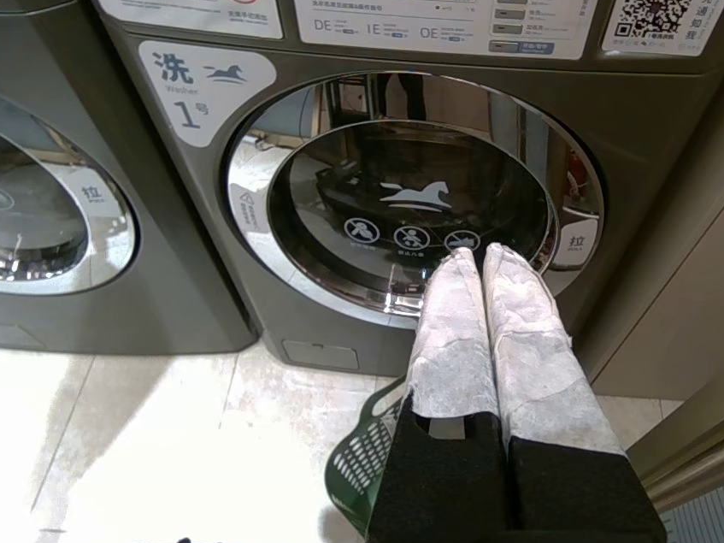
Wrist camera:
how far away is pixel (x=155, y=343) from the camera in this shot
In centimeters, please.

About 129.1 cm.

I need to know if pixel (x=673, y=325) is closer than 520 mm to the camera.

No.

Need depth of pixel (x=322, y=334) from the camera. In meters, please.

About 1.133 m.

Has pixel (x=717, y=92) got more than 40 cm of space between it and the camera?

Yes.

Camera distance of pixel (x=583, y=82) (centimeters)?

About 55.2 cm.

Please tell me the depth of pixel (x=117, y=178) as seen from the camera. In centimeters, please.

About 84.5 cm.

